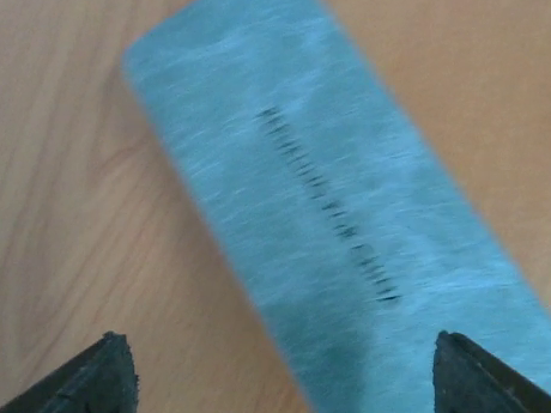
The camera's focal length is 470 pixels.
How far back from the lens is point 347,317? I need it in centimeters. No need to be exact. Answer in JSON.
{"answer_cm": 12}

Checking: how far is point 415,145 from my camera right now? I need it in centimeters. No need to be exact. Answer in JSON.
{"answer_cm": 13}

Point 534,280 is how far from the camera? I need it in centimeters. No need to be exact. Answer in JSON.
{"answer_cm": 15}

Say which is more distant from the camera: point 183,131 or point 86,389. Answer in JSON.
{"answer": "point 183,131"}

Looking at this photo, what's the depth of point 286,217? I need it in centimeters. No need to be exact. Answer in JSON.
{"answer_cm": 13}

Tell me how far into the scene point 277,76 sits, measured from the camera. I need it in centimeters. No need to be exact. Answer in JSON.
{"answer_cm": 14}

